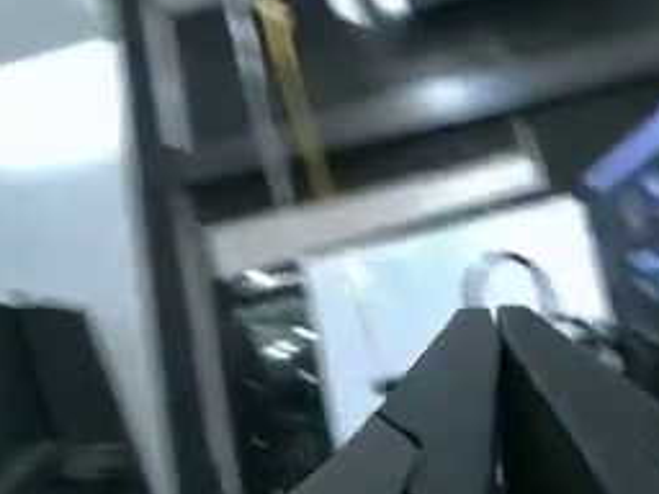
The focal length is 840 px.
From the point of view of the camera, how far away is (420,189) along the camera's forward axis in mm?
3549

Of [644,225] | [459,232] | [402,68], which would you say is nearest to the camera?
[644,225]

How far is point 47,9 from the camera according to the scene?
3.123 m

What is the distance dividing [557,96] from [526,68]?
0.179 m

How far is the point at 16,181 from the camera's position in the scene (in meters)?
3.164

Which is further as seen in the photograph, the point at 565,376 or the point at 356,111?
the point at 356,111

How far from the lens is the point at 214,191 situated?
370.3 cm

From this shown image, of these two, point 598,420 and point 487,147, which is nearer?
point 598,420

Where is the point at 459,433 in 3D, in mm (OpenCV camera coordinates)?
(11, 16, 70)

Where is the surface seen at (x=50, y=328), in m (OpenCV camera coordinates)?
(-0.946, 0.272, 2.995)

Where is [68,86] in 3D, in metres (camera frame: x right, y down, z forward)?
(-1.024, -0.644, 3.389)

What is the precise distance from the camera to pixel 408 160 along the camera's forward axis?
3567mm

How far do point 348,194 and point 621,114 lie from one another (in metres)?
1.216

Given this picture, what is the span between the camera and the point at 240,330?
3703mm

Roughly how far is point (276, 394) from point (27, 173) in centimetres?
135.7

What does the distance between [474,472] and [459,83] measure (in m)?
3.542

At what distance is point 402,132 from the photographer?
353.0cm

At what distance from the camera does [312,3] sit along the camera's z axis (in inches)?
142.55

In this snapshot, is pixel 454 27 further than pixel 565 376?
Yes

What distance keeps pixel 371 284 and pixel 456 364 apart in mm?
2630

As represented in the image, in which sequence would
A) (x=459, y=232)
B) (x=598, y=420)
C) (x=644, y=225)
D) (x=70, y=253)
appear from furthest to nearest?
1. (x=70, y=253)
2. (x=459, y=232)
3. (x=644, y=225)
4. (x=598, y=420)

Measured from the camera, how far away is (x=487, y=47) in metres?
3.471
